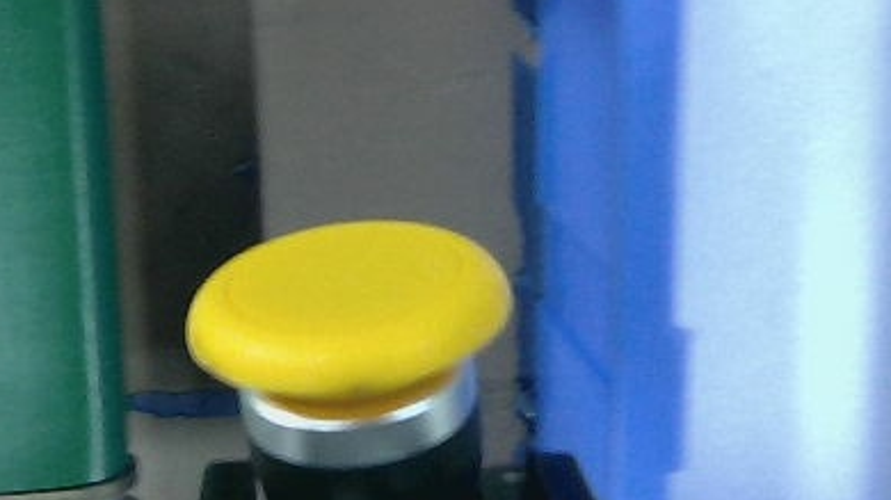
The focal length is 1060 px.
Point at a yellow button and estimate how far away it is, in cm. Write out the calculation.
Location: (343, 316)
Endpoints: (193, 354), (507, 278)
Apparent size = sqrt((507 - 193)^2 + (354 - 278)^2) = 323 px
True size: about 4.3 cm
Depth = focal length * true size / apparent size = 1060 * 4.3 / 323 = 14.1 cm
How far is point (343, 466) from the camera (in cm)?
12.9
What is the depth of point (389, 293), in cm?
13.8
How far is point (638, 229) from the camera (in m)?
0.21
